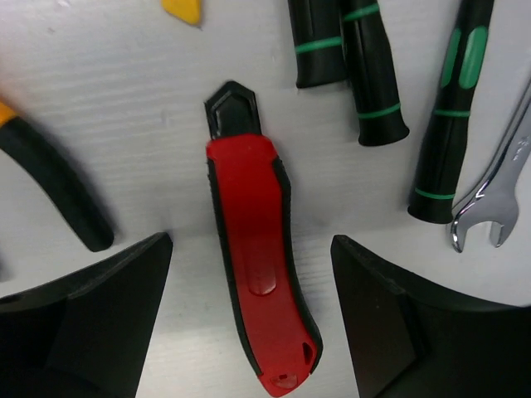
I need to know whether the red cutter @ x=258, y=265 is less than 30 mm from the hand's fingertips. Return a boolean. -> True
I need to know whether the silver wrench is less than 50 mm from the hand's fingertips. Return a boolean. -> False
The gripper needs to line up with the black plier handle; what side-to-side move does that take? No need to be exact. -> 74 mm to the left
How far off is the black plier handle from whoever took this picture? No need to be exact. -> 120 mm
